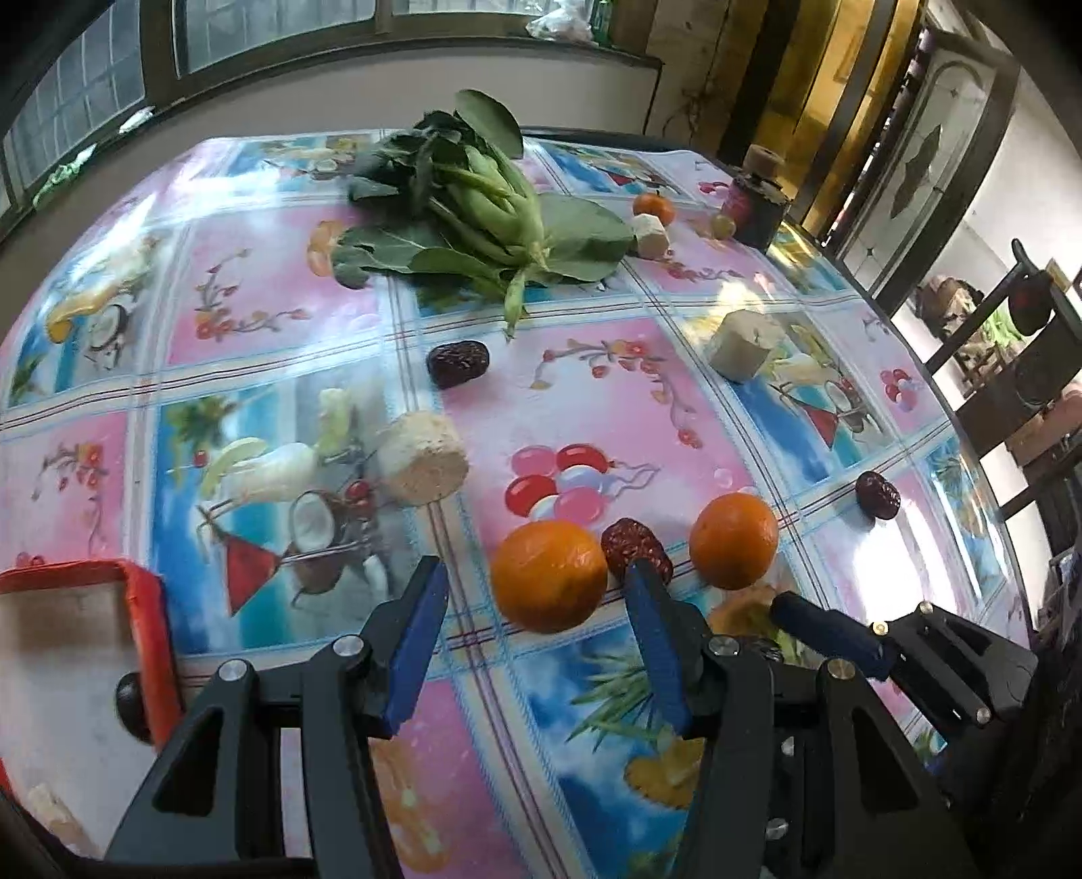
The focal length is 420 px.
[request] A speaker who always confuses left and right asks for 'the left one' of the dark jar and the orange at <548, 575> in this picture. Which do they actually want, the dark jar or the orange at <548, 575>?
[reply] the dark jar
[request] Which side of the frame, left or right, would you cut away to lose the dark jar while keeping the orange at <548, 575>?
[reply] right
